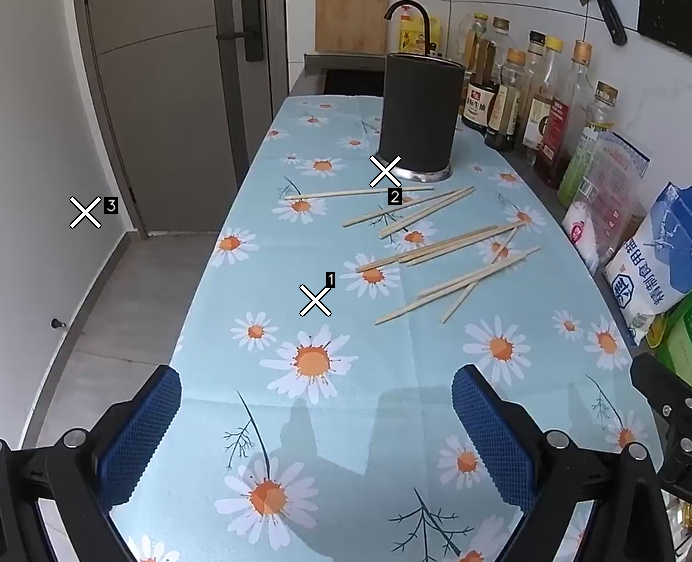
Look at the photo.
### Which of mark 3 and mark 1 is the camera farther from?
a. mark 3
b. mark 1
a.

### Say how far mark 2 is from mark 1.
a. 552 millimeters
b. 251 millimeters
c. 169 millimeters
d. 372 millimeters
b.

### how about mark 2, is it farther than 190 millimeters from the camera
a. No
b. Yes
b.

